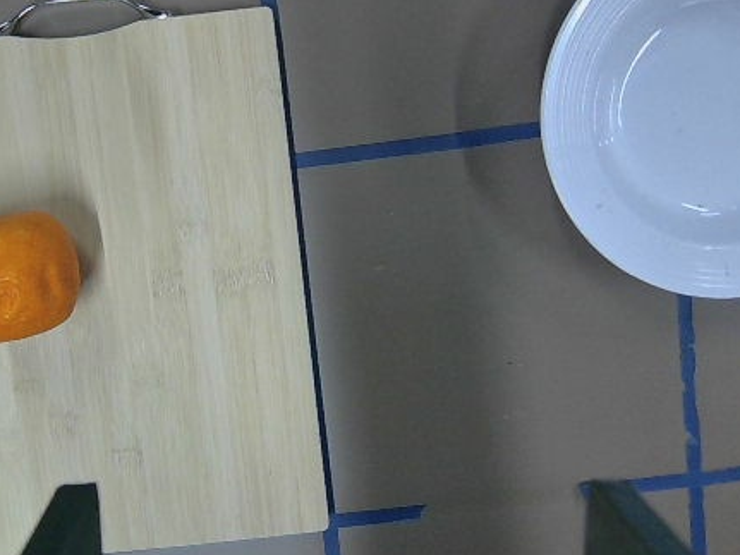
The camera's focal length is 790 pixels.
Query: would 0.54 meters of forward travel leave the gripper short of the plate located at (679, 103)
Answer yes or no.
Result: No
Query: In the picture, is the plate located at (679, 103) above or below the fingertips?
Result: Above
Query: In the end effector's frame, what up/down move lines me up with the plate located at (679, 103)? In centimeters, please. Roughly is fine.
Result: 9 centimeters up
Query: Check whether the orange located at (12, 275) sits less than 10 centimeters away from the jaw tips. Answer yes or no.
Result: No
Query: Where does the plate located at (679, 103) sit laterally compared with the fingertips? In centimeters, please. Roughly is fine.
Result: 23 centimeters to the right
